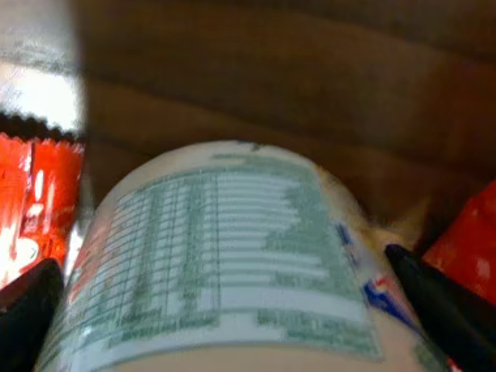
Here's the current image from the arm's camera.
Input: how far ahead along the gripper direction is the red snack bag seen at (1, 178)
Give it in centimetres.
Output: ~0.8 cm
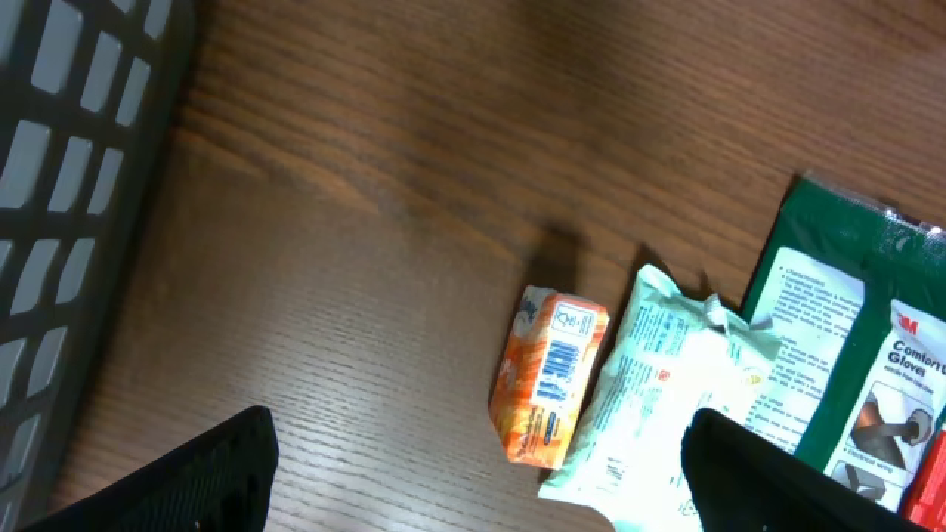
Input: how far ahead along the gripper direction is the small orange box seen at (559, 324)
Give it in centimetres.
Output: ~10.1 cm
